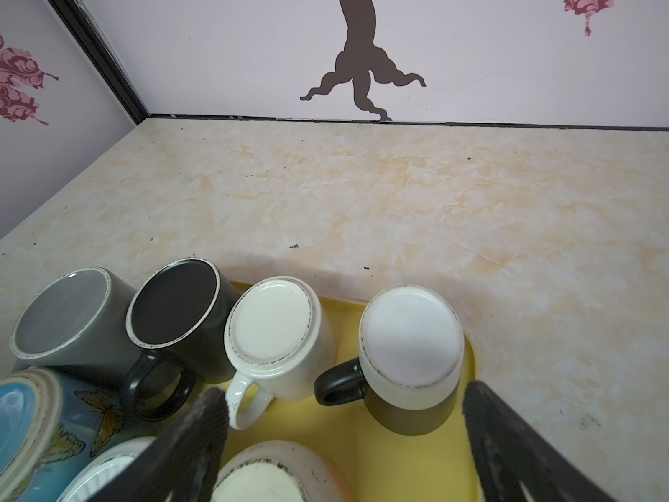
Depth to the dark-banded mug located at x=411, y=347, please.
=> I'd estimate 181 mm.
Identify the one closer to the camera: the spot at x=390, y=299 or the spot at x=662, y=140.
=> The spot at x=390, y=299 is closest.
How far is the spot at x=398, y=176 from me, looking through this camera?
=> I'd say 431 mm.
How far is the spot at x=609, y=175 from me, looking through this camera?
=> Close to 363 mm.
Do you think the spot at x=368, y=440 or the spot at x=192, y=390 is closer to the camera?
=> Closer: the spot at x=368, y=440
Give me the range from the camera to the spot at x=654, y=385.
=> Roughly 231 mm from the viewpoint.
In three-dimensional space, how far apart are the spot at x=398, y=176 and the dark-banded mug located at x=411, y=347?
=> Straight line: 305 mm.
